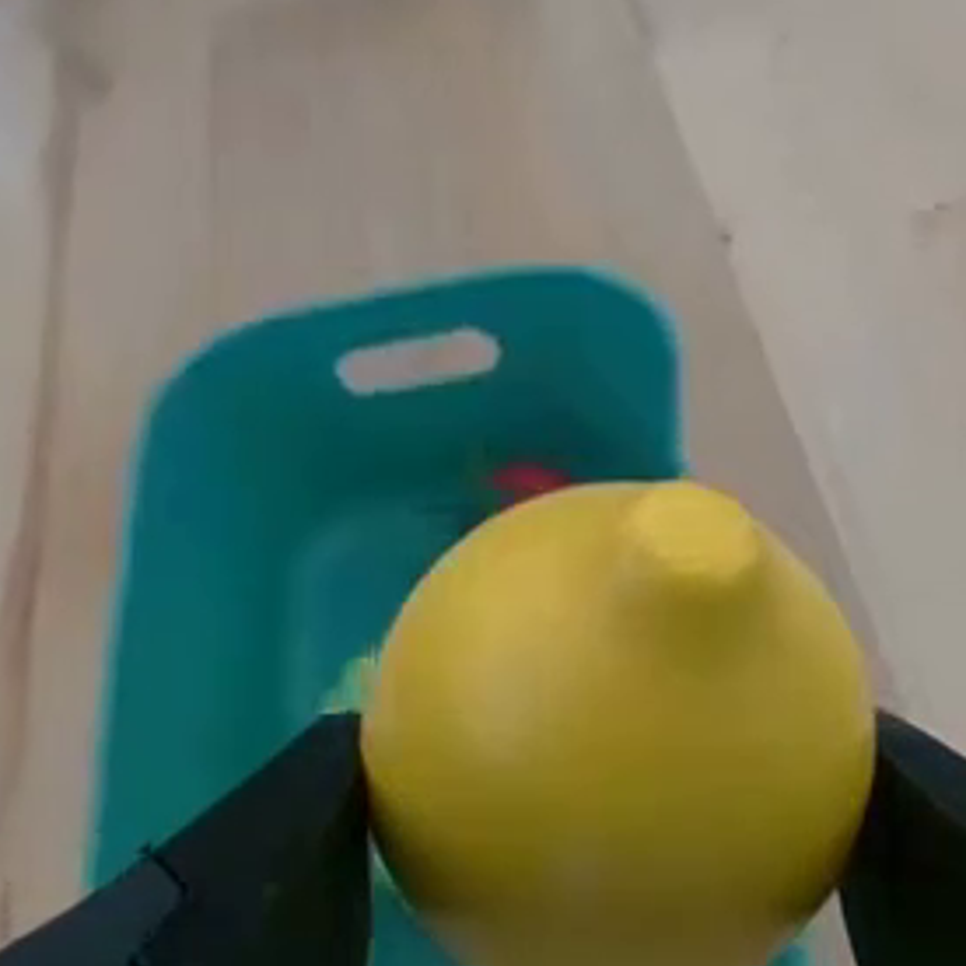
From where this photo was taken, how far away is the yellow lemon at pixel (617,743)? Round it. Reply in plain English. Somewhere near 3 inches.
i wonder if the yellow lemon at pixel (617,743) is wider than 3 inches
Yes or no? No
